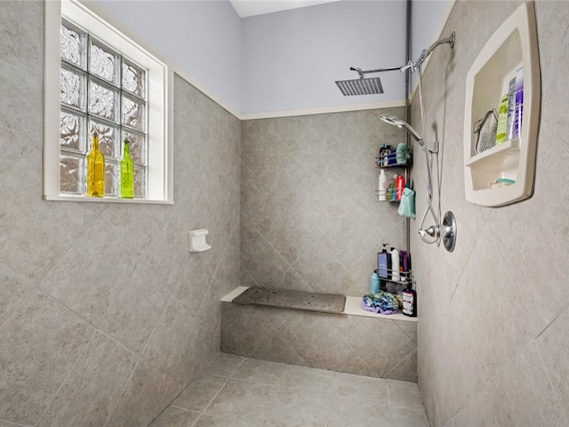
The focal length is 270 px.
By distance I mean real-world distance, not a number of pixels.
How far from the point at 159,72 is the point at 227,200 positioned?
1.03 m

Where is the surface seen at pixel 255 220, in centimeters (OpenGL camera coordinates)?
(-26, -6, -248)

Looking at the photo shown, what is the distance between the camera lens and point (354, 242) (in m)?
2.25

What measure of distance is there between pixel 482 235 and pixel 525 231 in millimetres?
234

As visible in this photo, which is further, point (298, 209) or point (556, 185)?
point (298, 209)

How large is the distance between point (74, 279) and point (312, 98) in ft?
6.85

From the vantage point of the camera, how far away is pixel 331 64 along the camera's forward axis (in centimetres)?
231

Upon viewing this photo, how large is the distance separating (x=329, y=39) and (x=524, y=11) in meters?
2.03

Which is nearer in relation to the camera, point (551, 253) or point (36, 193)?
point (551, 253)

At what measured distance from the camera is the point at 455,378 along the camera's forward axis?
3.36 feet

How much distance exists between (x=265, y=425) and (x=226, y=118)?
213cm

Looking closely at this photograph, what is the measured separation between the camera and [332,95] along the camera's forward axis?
90.5 inches

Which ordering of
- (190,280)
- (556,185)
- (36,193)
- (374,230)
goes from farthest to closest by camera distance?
(374,230)
(190,280)
(36,193)
(556,185)

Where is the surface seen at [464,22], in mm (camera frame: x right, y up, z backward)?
(659, 699, -969)

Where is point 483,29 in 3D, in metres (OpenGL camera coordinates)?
(0.61, 0.57, -0.82)

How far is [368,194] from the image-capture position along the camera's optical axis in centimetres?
221

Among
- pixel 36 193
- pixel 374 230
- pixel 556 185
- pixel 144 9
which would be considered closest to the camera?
pixel 556 185

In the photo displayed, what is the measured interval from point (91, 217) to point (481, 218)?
1.47 meters

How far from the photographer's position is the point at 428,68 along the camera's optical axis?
150 centimetres

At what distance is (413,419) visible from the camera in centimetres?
148

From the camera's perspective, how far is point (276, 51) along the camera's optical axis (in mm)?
2439

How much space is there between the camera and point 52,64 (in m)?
1.00
